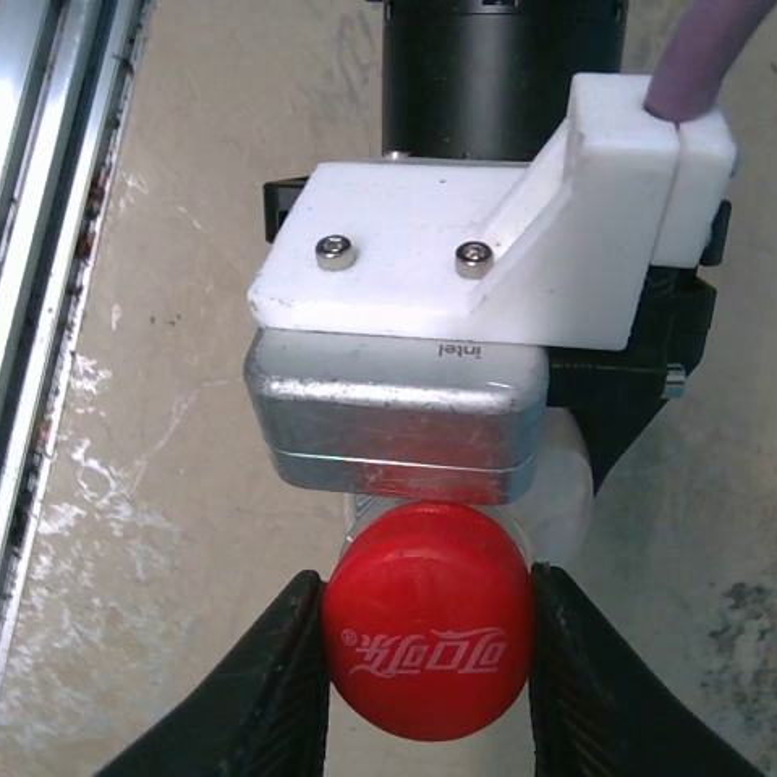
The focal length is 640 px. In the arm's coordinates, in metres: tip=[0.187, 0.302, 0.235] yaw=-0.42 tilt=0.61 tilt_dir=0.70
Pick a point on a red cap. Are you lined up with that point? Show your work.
Red cap: at (429, 606)
Spot straight below the gripper: (431, 601)
Error right in the picture ~ -0.003 m
Error up in the picture ~ 0.003 m
Picture right, in the arm's axes = (cos(yaw), sin(yaw)) = (cos(-0.42), sin(-0.42)) = (0.913, -0.408)
Picture up, in the arm's axes = (-sin(yaw), cos(yaw)) = (0.408, 0.913)
Move = error right * picture right + error up * picture up = -0.003 * (0.913, -0.408) + 0.003 * (0.408, 0.913) = (-0.002, 0.004) m
Goal = tip + move = (0.187, 0.302) + (-0.002, 0.004) = (0.185, 0.306) m
Length of the move = sqrt((-0.002)**2 + 0.004**2) = 0.004 m
Lined up (within 0.02 m)? 0.004 < 0.02, so yes
